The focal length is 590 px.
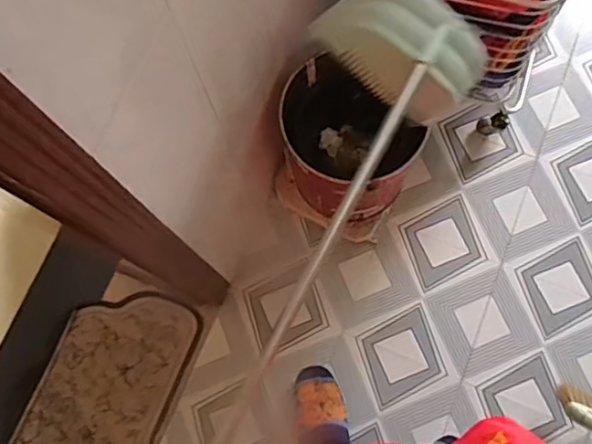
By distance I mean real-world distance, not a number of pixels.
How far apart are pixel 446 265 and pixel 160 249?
831mm

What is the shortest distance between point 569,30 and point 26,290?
1.595 metres

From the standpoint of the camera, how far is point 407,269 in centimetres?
147.6

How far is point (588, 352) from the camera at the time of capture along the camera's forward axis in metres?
1.402

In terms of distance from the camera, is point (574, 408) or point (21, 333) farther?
point (21, 333)

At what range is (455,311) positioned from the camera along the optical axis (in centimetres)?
145.0

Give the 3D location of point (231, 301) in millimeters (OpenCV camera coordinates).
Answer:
(-159, 197, 1454)

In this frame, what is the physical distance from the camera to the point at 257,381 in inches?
55.95

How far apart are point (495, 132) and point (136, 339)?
42.12 inches

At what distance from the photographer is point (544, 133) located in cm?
154.5

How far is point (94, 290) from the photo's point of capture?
4.927 feet

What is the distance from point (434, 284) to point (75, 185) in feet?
3.410

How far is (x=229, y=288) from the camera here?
4.835 ft

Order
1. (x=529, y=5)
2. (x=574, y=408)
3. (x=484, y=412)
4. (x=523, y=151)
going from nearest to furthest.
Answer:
(x=529, y=5), (x=574, y=408), (x=484, y=412), (x=523, y=151)

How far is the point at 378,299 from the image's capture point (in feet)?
4.780

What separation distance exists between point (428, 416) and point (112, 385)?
2.511ft

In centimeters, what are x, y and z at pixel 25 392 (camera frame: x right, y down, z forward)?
(-67.2, 42.2, 146.0)

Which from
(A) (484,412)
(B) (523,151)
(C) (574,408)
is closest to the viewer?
(C) (574,408)

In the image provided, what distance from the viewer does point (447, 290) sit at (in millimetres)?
1462

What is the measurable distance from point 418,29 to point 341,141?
0.582 meters

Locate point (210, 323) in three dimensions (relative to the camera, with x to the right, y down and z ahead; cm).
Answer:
(-21.1, 25.2, 145.8)

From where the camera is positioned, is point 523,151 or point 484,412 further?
point 523,151

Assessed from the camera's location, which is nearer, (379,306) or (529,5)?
(529,5)
